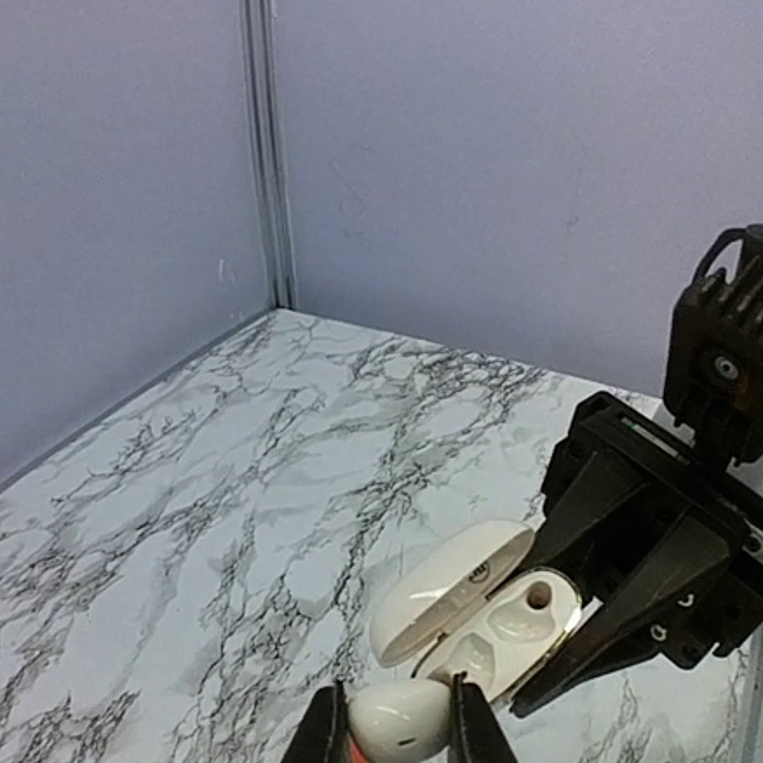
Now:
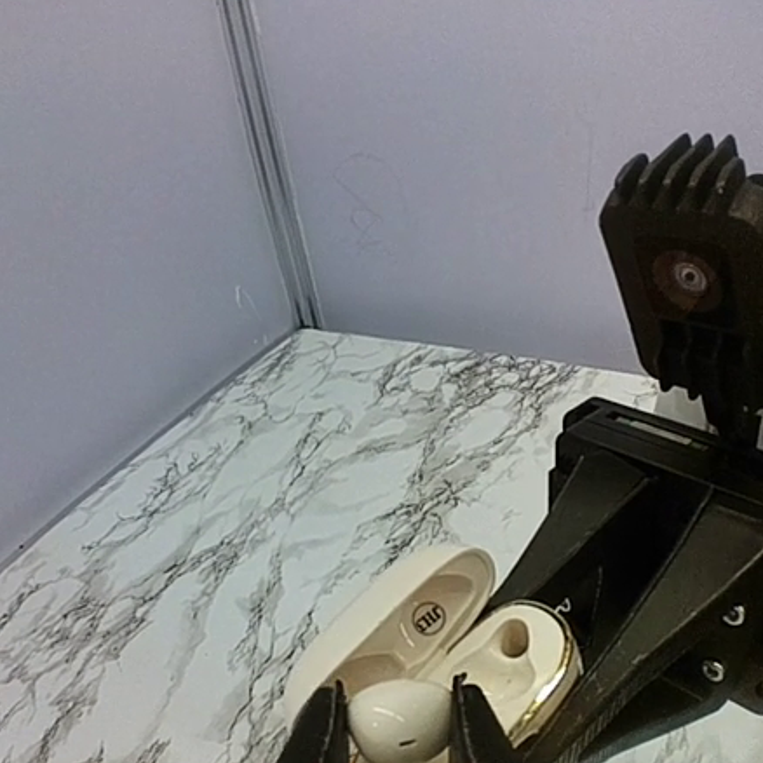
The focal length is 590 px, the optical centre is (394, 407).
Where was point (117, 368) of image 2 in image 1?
[98, 326]
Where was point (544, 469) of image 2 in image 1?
[513, 460]
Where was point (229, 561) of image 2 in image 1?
[202, 523]
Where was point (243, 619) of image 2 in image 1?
[215, 578]
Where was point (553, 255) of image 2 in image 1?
[532, 263]
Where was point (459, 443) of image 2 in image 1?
[429, 430]
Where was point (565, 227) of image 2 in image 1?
[547, 238]
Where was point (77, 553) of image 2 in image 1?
[46, 505]
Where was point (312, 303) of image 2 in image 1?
[290, 285]
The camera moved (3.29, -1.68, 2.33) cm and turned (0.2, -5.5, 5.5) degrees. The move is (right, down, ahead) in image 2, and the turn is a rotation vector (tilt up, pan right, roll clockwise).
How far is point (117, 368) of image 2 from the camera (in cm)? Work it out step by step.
Same point in image 1: (98, 326)
Lens distortion: too large to triangulate
Estimated depth ~ 66.6 cm
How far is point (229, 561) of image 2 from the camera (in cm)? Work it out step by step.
Same point in image 1: (202, 523)
Lens distortion: too large to triangulate
Estimated depth ~ 49.7 cm
